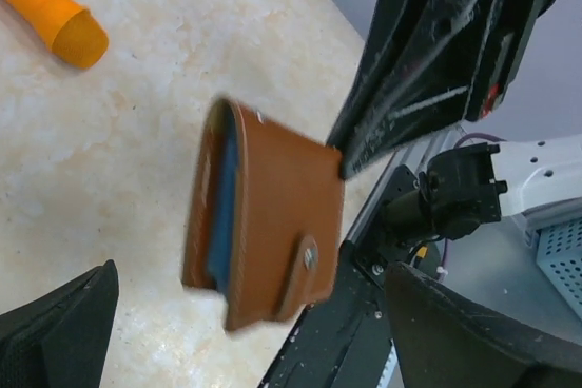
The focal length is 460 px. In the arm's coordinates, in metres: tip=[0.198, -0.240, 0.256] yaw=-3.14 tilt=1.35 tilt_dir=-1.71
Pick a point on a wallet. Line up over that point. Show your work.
Wallet: pixel (269, 186)
Where the gripper would land: (231, 283)
Gap right in the picture ≈ 0.010 m
Gap up in the picture ≈ 0.037 m
Picture right, in the arm's axes = (cos(yaw), sin(yaw)) = (cos(-3.14), sin(-3.14)) = (-1.000, -0.002)
Picture up, in the arm's axes = (-sin(yaw), cos(yaw)) = (0.002, -1.000)
Move = gap right * picture right + gap up * picture up = 0.010 * (-1.000, -0.002) + 0.037 * (0.002, -1.000) = (-0.010, -0.037) m
Target = tip + move = (0.198, -0.240) + (-0.010, -0.037) = (0.188, -0.277) m
Distance to move = sqrt((-0.010)^2 + (-0.037)^2) = 0.038 m
Lined up to begin with (within 0.02 m)? 0.038 >= 0.02, so no
